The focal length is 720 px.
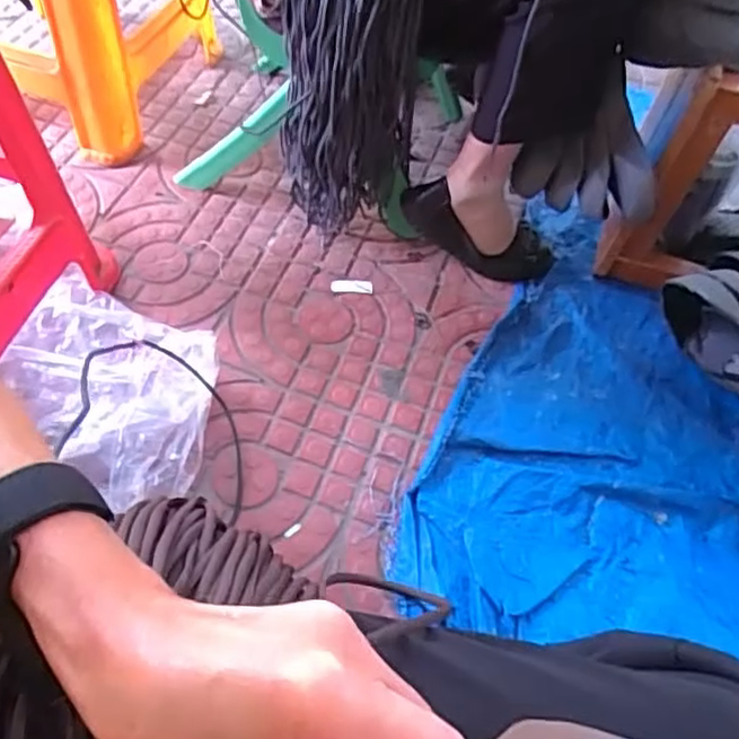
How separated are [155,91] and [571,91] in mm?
672

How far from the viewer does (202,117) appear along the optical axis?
1103mm

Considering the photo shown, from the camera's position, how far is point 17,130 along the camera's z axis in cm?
67.3

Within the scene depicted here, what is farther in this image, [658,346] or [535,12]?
[658,346]

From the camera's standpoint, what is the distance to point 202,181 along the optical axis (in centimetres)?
101.6

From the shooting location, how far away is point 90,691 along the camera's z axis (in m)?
0.209

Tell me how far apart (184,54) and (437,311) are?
0.619 metres

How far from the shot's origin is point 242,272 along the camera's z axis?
37.56 inches

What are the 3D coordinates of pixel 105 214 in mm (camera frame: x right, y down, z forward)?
(-378, -221, 974)

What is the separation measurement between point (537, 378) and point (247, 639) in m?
0.745

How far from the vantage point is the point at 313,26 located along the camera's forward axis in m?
0.723

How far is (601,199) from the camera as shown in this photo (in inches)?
34.64

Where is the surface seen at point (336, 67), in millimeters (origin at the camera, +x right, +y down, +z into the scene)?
(-36, -332, 762)

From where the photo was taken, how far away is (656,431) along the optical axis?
885mm

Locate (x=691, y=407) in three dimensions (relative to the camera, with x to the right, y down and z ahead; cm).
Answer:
(37.6, 4.2, 90.9)

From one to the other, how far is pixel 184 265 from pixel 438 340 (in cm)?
35.2

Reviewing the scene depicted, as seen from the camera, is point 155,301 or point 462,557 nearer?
point 462,557

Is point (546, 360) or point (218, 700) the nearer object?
point (218, 700)

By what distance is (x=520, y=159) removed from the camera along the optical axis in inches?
33.60

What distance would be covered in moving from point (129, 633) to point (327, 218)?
82.8 centimetres

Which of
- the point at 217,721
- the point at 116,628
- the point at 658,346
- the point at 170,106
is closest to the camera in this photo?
the point at 217,721

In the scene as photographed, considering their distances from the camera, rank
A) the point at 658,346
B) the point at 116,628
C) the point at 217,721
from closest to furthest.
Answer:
1. the point at 217,721
2. the point at 116,628
3. the point at 658,346

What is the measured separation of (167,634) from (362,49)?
67.4 centimetres
